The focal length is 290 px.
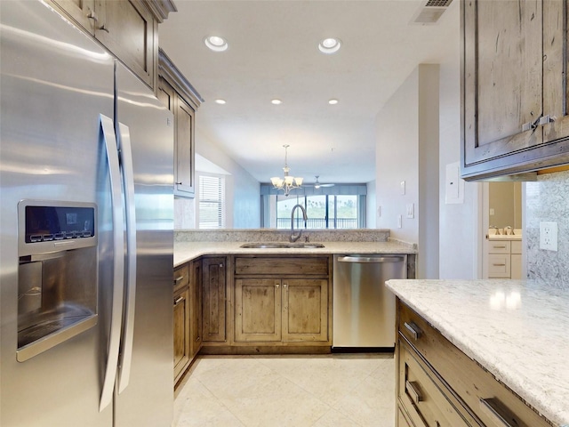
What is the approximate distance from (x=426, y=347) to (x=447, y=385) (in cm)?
15

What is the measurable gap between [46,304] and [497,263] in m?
4.77

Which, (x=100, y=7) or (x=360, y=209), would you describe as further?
(x=360, y=209)

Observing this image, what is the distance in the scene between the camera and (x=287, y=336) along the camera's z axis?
8.12 feet

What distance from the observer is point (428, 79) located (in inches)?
95.3

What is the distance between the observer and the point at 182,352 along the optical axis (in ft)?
6.67

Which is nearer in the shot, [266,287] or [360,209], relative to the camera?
[266,287]

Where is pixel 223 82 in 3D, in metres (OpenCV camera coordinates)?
(-0.58, -1.25, 2.75)

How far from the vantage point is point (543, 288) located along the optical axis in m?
1.14

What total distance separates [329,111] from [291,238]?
1619 millimetres

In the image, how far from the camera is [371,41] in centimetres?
208

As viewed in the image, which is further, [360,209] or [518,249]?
[360,209]

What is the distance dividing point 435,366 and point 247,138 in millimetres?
4348

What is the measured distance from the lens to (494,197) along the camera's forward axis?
452cm

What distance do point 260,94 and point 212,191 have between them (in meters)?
3.23

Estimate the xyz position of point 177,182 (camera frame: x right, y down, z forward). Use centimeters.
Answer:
(-92, -26, 249)

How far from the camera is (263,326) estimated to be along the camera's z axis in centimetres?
249

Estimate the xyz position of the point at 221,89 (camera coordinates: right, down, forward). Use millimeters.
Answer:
(-630, -1246, 2906)

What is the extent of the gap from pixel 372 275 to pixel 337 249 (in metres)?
0.37

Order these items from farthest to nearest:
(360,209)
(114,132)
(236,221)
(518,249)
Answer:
(360,209) > (236,221) > (518,249) > (114,132)

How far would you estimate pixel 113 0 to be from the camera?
1.23 m

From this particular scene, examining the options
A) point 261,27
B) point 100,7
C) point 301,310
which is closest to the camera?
point 100,7

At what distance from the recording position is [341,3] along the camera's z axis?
172cm
